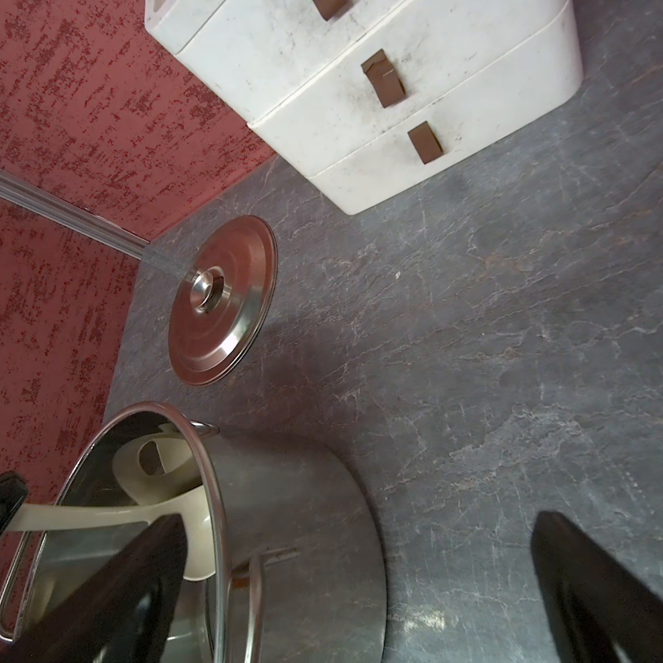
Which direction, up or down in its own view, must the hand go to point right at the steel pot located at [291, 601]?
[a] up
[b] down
[b]
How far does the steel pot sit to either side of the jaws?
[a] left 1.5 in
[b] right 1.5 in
[a]
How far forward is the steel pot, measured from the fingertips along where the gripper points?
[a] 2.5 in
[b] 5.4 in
[a]
